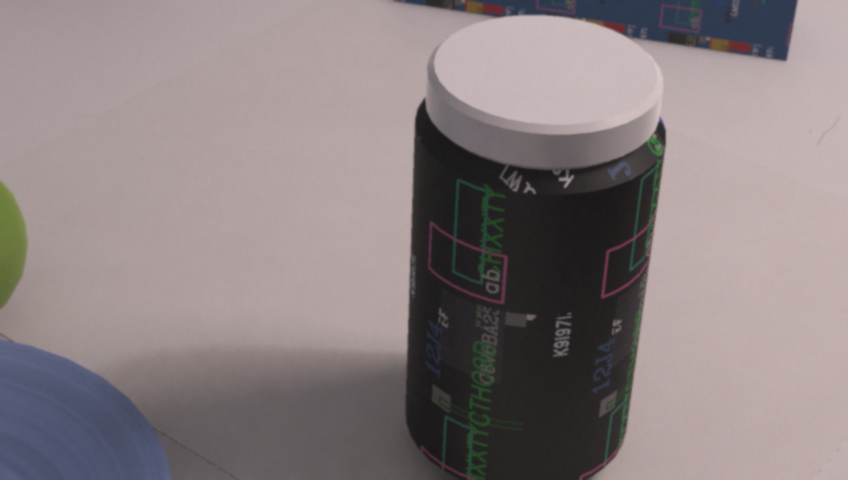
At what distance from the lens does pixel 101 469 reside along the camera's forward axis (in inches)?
20.45

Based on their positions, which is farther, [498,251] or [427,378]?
[427,378]

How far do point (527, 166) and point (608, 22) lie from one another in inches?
13.96

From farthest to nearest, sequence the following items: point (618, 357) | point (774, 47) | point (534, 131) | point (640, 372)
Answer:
point (774, 47)
point (640, 372)
point (618, 357)
point (534, 131)

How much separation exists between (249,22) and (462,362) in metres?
0.344

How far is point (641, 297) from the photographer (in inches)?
20.05

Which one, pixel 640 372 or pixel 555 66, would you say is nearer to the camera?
pixel 555 66

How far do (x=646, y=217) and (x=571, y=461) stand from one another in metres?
0.089

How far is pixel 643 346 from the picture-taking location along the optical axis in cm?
60.0

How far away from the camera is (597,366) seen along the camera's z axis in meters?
0.504

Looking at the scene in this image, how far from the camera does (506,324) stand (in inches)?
19.21

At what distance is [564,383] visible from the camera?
50.2 centimetres

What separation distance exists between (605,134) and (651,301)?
0.179 metres

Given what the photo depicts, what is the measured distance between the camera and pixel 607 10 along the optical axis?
79.4 cm

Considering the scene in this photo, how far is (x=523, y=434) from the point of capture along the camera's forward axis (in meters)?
0.512

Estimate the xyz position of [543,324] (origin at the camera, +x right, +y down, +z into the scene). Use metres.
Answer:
(0.036, 0.025, 0.487)

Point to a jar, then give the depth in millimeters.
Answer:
(530,246), 470 millimeters

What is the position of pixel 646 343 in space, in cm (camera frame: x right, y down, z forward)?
(8.2, 3.8, 60.2)
